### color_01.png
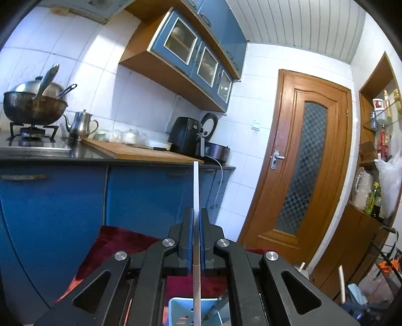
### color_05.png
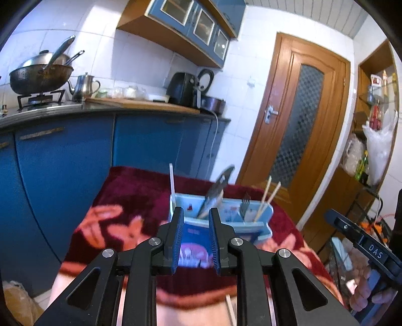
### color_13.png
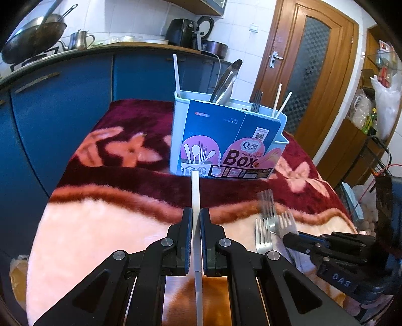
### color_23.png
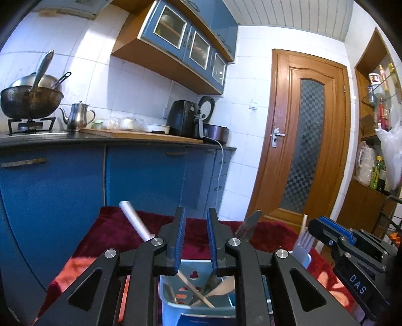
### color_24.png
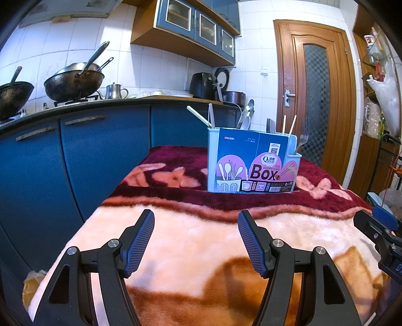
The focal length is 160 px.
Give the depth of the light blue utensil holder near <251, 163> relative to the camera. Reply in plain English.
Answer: The light blue utensil holder near <251, 163> sits about 9.8 in away.
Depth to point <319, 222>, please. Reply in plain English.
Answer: About 7.1 in.
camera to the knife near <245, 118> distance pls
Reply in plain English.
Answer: Its depth is about 10.9 in.
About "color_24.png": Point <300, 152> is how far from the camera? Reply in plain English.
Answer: I'd say 50.9 in.
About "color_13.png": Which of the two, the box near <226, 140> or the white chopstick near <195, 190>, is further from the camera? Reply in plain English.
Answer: That would be the box.
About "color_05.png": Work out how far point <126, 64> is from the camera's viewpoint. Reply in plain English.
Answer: Around 31.9 in.
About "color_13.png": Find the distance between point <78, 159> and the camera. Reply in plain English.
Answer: Somewhere near 8.7 in.
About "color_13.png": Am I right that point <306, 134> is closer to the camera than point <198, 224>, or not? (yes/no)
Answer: No
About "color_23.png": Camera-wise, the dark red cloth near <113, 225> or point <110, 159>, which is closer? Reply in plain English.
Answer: The dark red cloth near <113, 225> is in front.
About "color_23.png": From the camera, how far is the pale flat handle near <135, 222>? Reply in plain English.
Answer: The depth is 6.1 in.
